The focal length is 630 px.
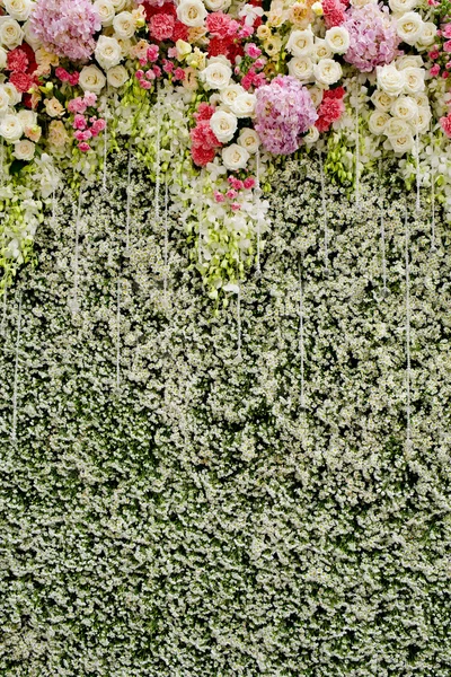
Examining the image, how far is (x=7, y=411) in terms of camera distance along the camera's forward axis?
2057 mm

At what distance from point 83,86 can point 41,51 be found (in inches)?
6.7

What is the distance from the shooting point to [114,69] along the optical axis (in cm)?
202

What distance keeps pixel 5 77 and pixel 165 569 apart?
1658mm

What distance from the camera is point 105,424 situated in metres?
2.02

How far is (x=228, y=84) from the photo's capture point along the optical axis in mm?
1943

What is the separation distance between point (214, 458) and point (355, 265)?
76cm

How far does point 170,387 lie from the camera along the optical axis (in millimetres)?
2004

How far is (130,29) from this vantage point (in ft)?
6.44

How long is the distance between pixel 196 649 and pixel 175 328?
100 centimetres

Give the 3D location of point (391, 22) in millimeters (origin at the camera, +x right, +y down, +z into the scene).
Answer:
(505, -960, 1907)

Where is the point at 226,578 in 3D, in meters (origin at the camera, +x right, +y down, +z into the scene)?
(0.00, 0.74, 1.95)

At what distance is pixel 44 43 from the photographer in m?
1.96

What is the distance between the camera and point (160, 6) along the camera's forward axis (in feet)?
6.44

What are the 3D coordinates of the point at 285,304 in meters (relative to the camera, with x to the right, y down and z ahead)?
(0.19, -0.11, 2.00)

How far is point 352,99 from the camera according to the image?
1.98 m

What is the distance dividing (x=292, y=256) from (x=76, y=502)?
1047 mm

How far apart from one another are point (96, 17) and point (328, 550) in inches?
70.0
